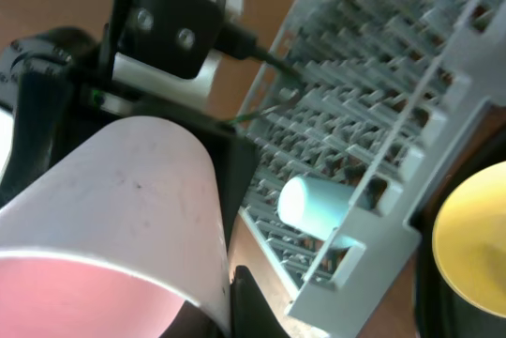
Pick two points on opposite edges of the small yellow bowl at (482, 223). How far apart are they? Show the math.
Actual size ~ 10.9 cm
Opposite edges: (480, 172), (480, 308)
Size in pixels = 308 - 172 = 136 px
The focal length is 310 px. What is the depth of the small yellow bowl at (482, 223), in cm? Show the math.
Distance = focal length * actual size / size in pixels = 310 * 10.9 / 136 = 24.8 cm
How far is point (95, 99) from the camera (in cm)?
15.3
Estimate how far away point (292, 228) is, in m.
0.51
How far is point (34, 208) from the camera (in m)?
0.07
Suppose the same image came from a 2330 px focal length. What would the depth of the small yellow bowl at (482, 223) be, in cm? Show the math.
Distance = focal length * actual size / size in pixels = 2330 * 10.9 / 136 = 186.7 cm
